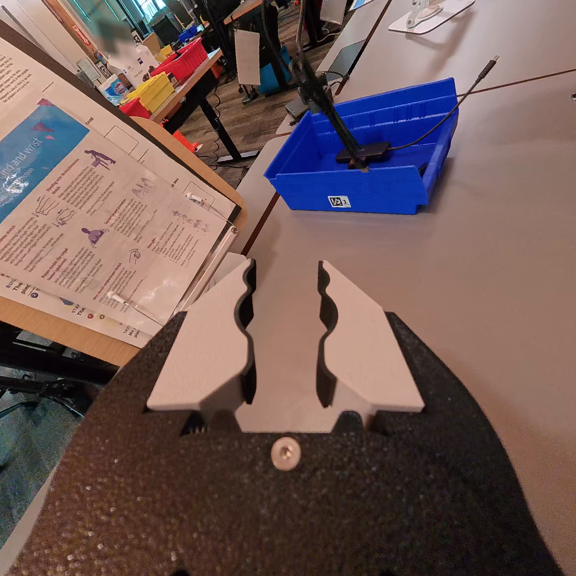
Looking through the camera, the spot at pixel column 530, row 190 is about 352mm away.
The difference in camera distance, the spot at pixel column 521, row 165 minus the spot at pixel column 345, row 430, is 320mm.
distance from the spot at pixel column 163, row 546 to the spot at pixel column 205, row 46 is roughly 5925mm
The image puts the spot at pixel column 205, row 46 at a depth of 4078mm.
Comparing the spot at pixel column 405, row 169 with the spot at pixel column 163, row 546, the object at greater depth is the spot at pixel column 405, row 169.
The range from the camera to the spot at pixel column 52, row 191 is 312mm.
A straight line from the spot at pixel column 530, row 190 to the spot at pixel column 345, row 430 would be 482mm long.
